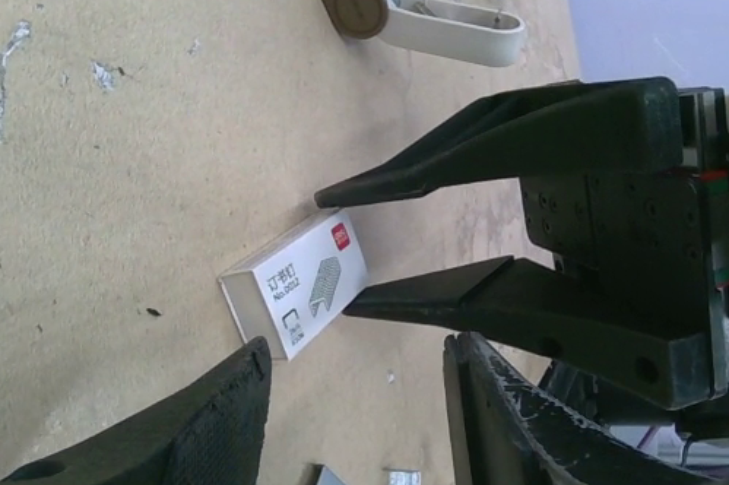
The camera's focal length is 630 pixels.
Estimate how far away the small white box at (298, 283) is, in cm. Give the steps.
Real size ≈ 3.2 cm
Edges: (273, 243), (325, 325)
Apparent size = √((325 − 273)² + (325 − 243)²) = 97 px
Distance from the camera = focal length × real size ÷ apparent size = 630 × 3.2 ÷ 97 = 20.8 cm
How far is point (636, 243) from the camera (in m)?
0.181
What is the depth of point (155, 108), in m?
0.175
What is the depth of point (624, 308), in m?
0.185
